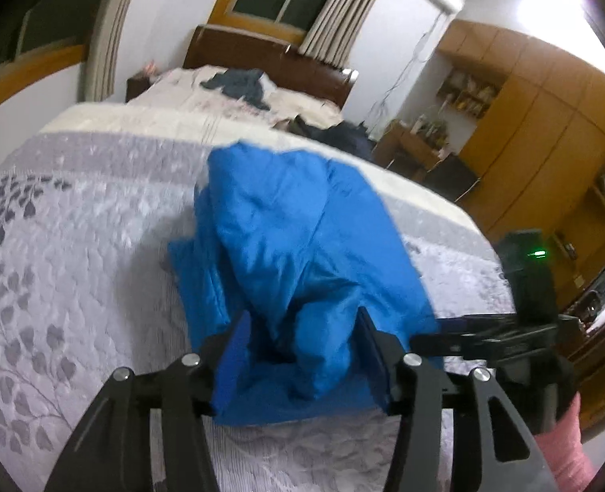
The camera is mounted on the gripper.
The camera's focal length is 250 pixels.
Need to know if pixel (245, 55) is further from the camera than pixel (500, 302).
Answer: Yes
does the camera sit more than 600 mm from pixel (462, 212)
Answer: Yes
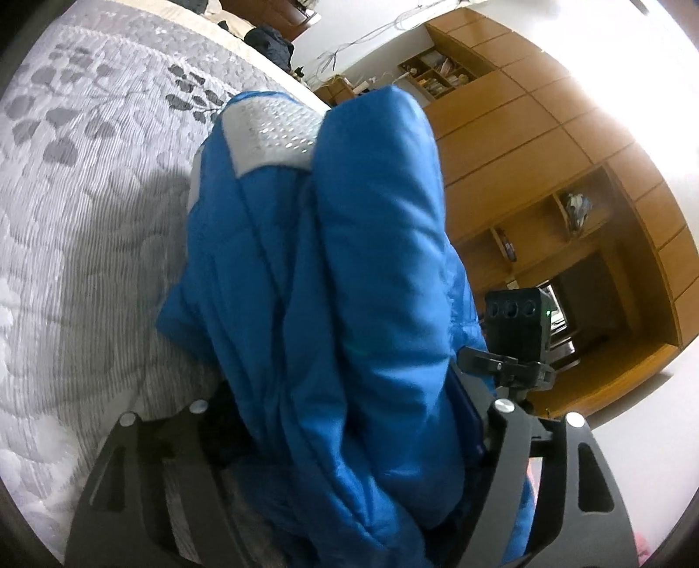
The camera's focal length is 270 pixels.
Need to know if pixel (135, 171) is further from the camera than pixel (534, 196).
Answer: No
does the camera sit more than 1000 mm from pixel (448, 232)
Answer: Yes
